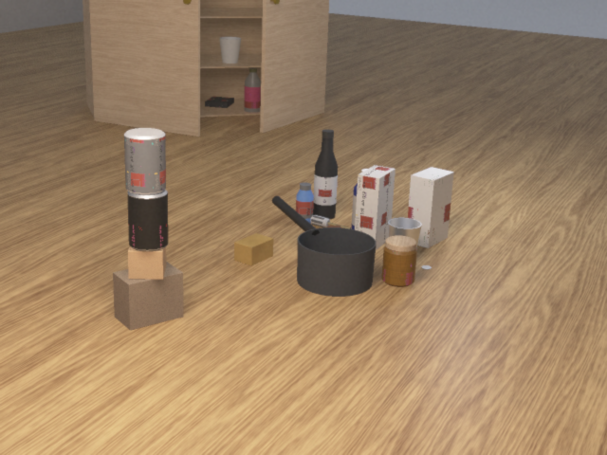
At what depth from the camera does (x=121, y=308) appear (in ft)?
5.71

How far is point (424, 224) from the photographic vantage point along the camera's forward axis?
2.19m

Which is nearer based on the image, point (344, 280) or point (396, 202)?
point (344, 280)

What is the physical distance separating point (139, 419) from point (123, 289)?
347mm

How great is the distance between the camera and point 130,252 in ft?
5.58

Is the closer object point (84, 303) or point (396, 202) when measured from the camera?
point (84, 303)

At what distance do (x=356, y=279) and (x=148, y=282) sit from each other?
446mm

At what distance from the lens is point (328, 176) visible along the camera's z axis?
2336mm

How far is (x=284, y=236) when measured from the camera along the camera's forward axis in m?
2.25

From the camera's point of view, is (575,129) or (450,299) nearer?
(450,299)

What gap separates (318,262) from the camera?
189.6 centimetres

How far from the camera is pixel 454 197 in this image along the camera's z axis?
2600 millimetres

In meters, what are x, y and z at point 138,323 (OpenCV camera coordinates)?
(-0.313, 0.183, 1.734)

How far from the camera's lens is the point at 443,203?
2214mm

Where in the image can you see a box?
[431,204]

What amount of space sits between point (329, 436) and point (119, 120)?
2103 mm

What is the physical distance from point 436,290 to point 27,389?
0.88 meters

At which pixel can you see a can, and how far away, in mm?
(145,161), 1639 mm

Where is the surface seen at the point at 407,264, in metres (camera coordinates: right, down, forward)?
(0.223, 0.080, 1.952)
